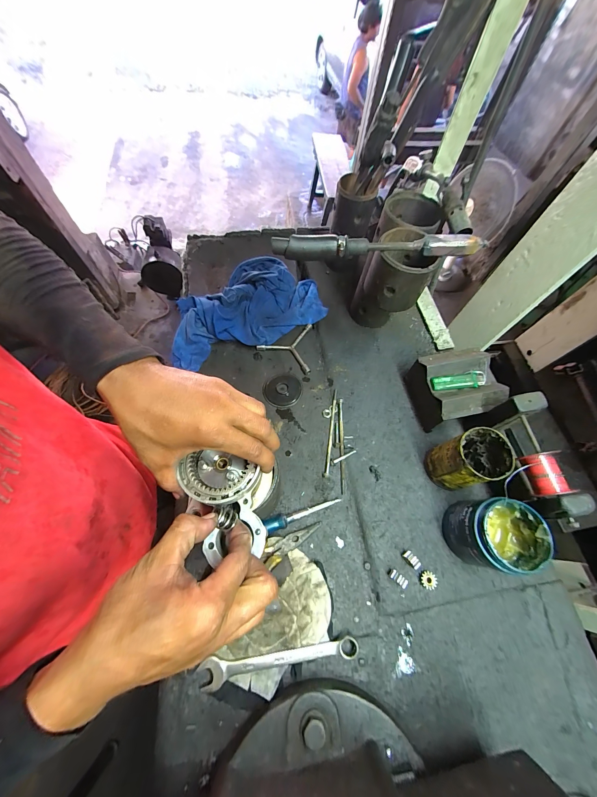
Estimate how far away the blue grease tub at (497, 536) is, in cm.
39.5
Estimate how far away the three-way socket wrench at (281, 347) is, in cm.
56.8
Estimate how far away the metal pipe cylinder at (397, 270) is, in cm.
40.9
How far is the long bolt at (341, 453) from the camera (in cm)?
48.9
